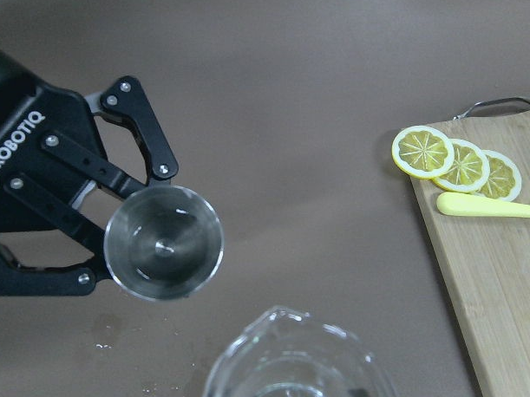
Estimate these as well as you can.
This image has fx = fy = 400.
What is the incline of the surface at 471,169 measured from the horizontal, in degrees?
6 deg
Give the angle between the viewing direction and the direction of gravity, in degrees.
19 deg
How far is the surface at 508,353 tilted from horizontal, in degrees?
1 deg
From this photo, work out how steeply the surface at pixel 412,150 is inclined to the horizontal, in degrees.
8 deg
